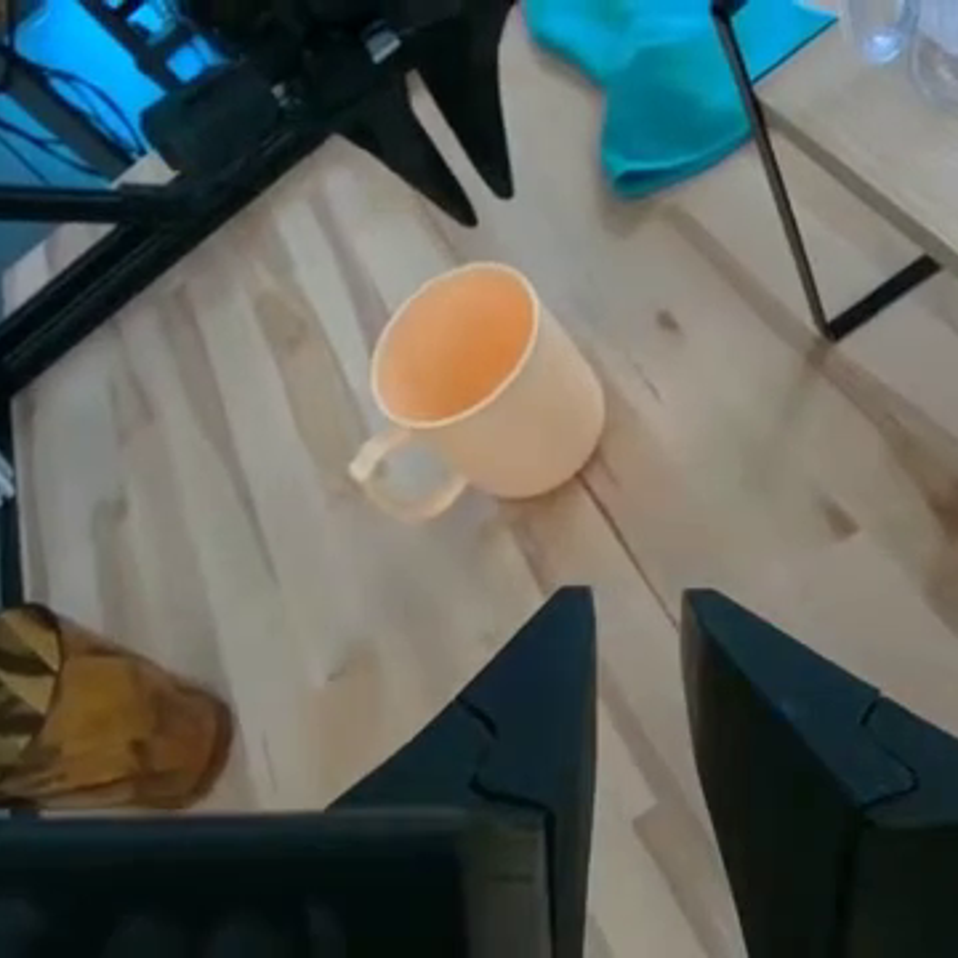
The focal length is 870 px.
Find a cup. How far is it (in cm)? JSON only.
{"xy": [477, 328], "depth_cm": 41.8}
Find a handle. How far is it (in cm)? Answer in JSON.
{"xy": [429, 506], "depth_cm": 45.9}
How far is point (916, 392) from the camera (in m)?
0.38
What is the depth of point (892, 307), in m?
0.40
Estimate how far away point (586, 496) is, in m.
0.42
